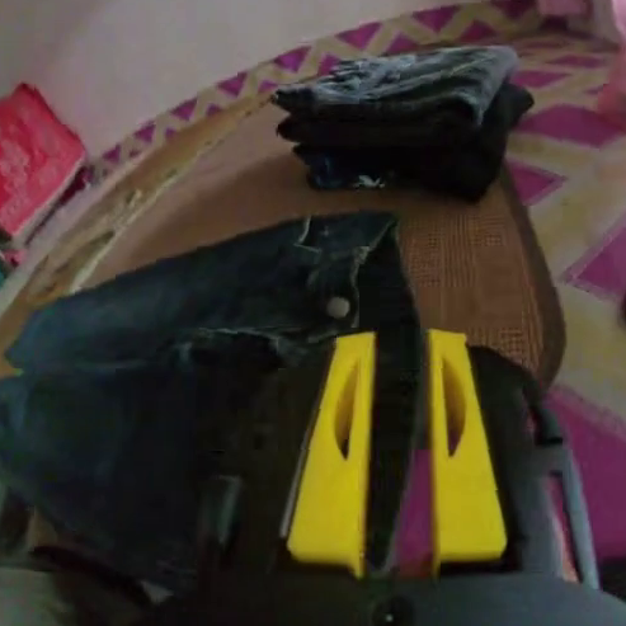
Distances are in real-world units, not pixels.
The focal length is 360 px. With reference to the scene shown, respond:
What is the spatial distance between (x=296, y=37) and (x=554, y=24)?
4.459 ft

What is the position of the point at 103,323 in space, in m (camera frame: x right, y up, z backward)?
(-0.381, -0.013, -0.616)

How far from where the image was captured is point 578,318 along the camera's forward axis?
254mm

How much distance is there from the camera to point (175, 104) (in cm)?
218.6

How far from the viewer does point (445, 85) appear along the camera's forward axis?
39.9 cm

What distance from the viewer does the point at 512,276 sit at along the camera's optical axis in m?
0.32

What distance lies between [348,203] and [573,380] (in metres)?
0.41

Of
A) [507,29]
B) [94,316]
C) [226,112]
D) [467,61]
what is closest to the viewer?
[467,61]

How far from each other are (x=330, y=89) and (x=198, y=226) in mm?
372

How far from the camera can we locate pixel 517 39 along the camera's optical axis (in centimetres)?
113.6

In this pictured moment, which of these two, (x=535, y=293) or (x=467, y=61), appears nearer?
(x=535, y=293)

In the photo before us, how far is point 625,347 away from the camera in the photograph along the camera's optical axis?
21.3 centimetres

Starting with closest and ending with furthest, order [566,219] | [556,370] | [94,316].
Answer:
[556,370]
[566,219]
[94,316]

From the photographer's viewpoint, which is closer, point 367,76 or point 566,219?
point 566,219

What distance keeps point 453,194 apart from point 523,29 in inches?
68.35

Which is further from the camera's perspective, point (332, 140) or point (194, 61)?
point (194, 61)

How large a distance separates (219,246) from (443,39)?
1.77 m

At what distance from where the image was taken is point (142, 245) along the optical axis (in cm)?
83.0

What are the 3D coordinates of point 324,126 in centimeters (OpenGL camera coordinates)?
(0.6, 29.6, -54.5)

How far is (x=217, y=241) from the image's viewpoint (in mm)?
644

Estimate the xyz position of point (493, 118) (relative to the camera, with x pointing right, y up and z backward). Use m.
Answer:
(0.221, 0.262, -0.399)

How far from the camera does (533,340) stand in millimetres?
262

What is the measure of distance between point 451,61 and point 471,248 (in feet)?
1.19
